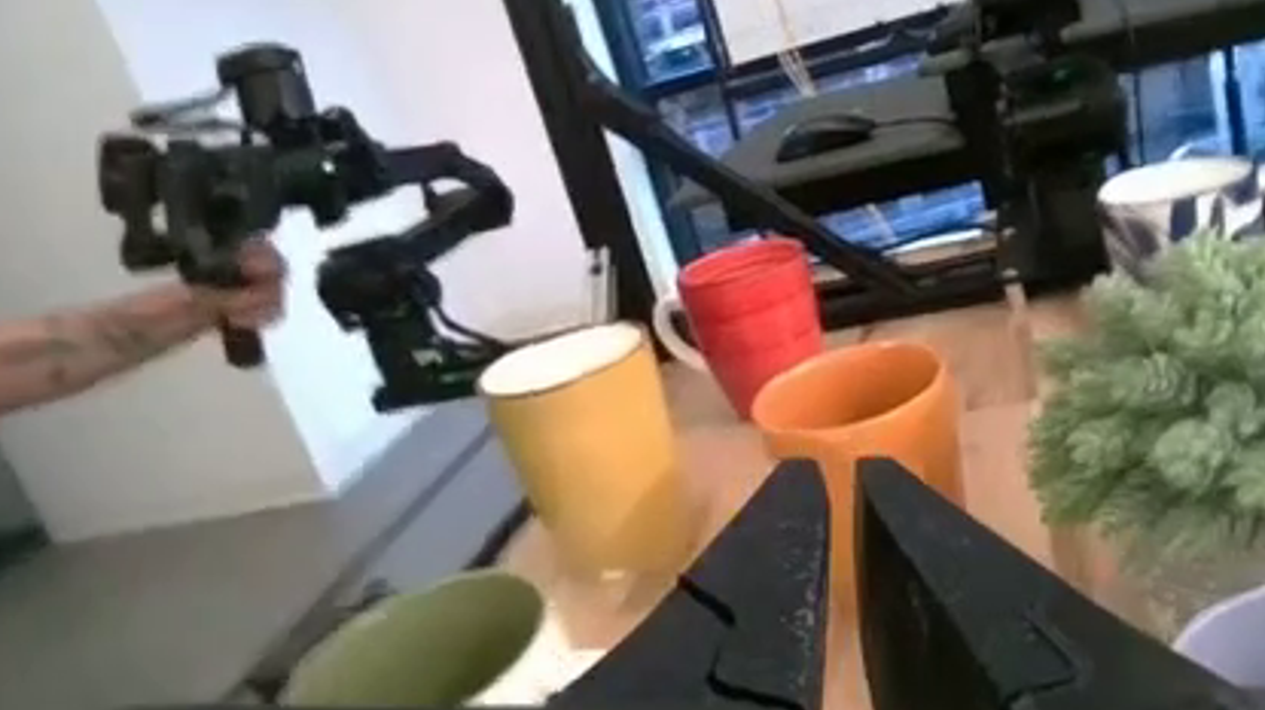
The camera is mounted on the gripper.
1. Tap the pale blue mug at (1172, 199) on its side farthest from the red mug at (745, 297). Does it scoot right or left as the camera sees it?
left
2. Would the pale blue mug at (1172, 199) sit on the left once the photo is rotated through 180 degrees?
yes
